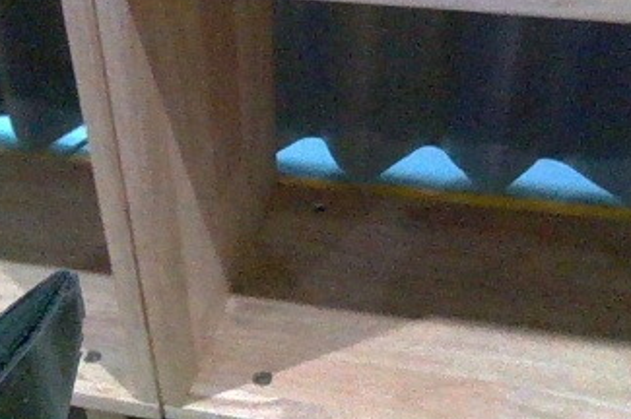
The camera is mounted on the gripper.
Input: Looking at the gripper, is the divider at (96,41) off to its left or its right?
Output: Left.
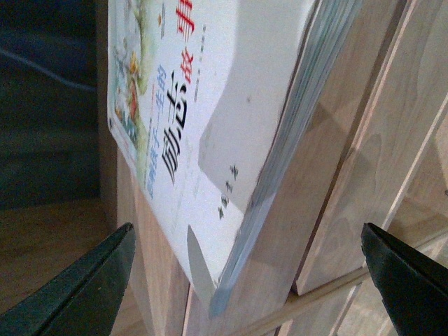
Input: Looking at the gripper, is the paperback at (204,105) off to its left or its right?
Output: Left.
